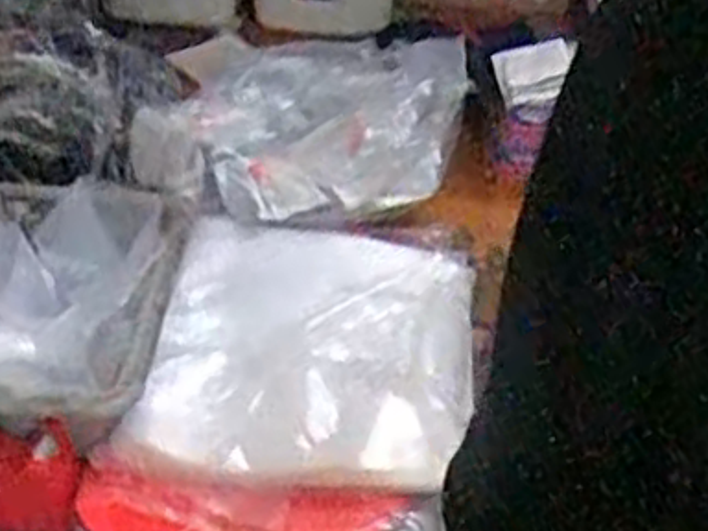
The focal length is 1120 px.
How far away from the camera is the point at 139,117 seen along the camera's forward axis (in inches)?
44.81

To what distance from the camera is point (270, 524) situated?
844 millimetres

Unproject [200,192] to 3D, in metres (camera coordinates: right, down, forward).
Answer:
(-0.151, -0.070, 1.103)

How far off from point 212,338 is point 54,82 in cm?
30.4

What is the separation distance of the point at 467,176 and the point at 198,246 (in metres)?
0.31

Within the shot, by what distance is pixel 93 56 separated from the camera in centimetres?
114.2

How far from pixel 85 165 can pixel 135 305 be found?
208 mm

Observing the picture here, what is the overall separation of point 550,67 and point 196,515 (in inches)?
26.28

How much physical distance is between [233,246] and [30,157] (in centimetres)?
21.0

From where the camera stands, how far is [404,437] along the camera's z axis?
0.89 metres

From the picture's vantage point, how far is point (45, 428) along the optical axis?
0.85 metres

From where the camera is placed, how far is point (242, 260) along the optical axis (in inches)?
42.28

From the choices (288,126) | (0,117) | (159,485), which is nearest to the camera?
(159,485)

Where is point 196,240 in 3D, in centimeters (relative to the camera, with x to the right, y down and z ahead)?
(-14.9, -2.3, 106.1)

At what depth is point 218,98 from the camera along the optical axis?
4.042 ft

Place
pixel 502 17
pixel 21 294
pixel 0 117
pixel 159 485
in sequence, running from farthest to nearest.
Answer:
pixel 502 17 → pixel 0 117 → pixel 21 294 → pixel 159 485

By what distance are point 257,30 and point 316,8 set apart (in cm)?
8.5

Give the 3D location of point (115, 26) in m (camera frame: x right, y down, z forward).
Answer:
(-0.305, -0.303, 1.453)

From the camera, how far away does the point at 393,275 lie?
1.07 m

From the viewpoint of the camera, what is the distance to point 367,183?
1.15 m

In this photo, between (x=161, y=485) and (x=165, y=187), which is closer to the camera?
(x=161, y=485)

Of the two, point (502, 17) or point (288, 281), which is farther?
point (502, 17)

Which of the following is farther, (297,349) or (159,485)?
(297,349)
